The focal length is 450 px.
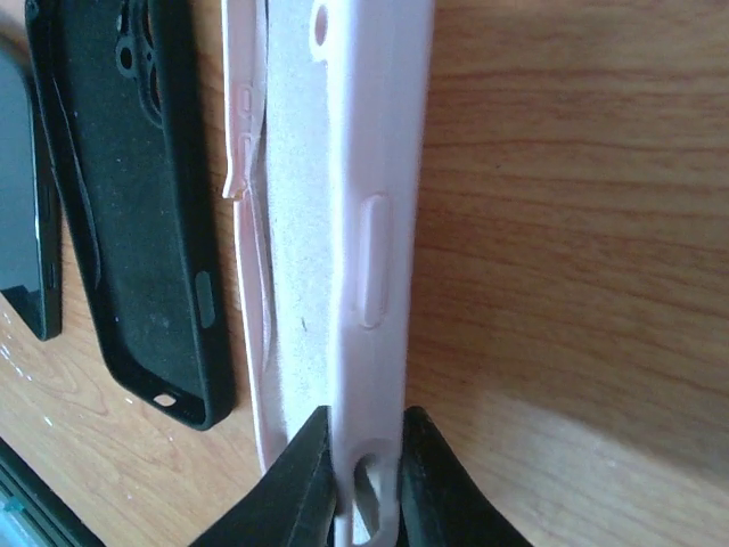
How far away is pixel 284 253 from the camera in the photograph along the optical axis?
0.118 meters

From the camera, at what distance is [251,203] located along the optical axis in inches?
4.73

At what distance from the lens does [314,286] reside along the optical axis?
0.114m

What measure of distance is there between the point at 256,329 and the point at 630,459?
0.097m

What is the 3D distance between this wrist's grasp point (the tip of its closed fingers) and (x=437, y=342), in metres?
0.025

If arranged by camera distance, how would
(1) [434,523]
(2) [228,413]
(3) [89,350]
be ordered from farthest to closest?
(3) [89,350], (2) [228,413], (1) [434,523]

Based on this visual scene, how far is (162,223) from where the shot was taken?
0.151 meters

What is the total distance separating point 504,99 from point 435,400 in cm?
7.2

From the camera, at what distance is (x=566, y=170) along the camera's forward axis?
3.21 inches

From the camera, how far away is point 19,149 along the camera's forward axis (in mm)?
187

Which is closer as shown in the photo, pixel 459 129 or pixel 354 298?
pixel 354 298

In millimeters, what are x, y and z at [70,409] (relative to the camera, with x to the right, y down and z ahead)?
(-183, 86, 274)

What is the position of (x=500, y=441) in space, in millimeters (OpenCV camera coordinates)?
(32, 40, 106)

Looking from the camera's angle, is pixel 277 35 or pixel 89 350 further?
pixel 89 350

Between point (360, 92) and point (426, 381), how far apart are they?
0.244 feet

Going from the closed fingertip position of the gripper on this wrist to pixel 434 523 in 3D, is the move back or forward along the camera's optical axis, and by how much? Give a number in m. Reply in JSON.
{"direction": "back", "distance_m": 0.041}

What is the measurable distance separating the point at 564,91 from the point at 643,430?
0.067m

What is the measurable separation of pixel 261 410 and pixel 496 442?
0.233 feet

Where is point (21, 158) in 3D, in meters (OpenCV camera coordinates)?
(-0.147, -0.048, 0.189)

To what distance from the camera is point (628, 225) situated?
7.8 cm

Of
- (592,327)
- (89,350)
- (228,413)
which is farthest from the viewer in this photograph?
(89,350)

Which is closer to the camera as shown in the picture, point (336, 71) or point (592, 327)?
point (336, 71)

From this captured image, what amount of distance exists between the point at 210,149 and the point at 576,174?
0.333 ft

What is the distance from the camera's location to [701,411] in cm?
8.0

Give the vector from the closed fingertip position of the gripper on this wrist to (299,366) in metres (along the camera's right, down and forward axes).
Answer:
(-0.020, -0.006, 0.030)

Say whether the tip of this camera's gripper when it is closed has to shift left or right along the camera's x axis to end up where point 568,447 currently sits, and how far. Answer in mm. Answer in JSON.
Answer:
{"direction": "right", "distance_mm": 43}

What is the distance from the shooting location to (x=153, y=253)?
159 mm
